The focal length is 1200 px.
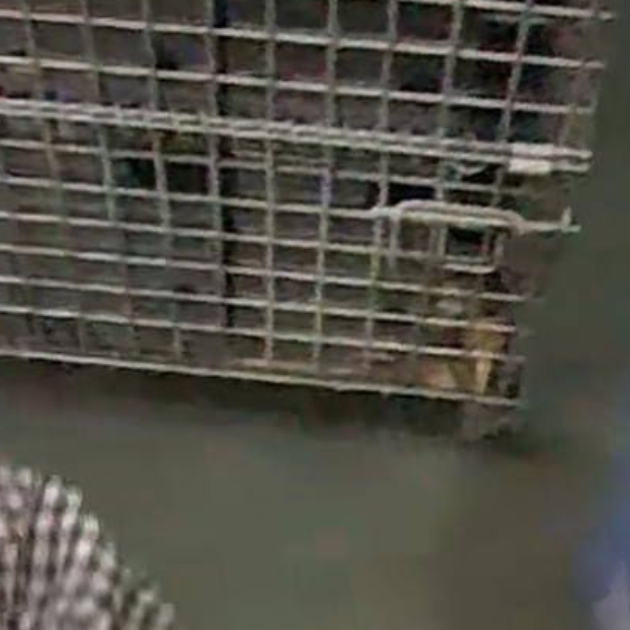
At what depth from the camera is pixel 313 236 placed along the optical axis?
109.3 cm

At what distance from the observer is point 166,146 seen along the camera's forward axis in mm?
1008

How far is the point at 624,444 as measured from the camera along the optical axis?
3.954 feet

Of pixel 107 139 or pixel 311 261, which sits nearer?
pixel 107 139

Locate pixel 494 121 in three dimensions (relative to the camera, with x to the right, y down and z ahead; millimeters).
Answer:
(146, -157, 968)

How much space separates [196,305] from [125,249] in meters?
0.101

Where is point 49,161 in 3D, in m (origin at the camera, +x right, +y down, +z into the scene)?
(-0.234, -0.135, 1.047)

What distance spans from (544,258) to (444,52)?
0.792ft

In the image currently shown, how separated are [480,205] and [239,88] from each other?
0.757 feet

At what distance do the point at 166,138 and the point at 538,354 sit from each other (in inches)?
17.10

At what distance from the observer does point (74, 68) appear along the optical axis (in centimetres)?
95.7

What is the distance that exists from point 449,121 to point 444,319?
0.833 feet

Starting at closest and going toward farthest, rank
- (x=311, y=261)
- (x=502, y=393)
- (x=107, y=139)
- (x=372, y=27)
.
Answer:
(x=372, y=27) → (x=107, y=139) → (x=311, y=261) → (x=502, y=393)

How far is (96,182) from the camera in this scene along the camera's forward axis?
106.0 centimetres

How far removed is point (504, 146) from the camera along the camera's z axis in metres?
0.980

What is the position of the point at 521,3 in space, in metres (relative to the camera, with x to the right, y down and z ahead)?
(0.156, -0.234, 0.893)

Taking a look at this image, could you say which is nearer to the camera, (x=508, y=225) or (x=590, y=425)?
(x=508, y=225)

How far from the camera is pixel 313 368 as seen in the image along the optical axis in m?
1.248

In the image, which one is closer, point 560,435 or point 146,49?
point 146,49

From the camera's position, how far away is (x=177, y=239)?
112.0 centimetres

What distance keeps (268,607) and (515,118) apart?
1.809 feet

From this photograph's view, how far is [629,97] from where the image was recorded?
3.075 feet

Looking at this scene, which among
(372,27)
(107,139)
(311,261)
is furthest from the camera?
(311,261)
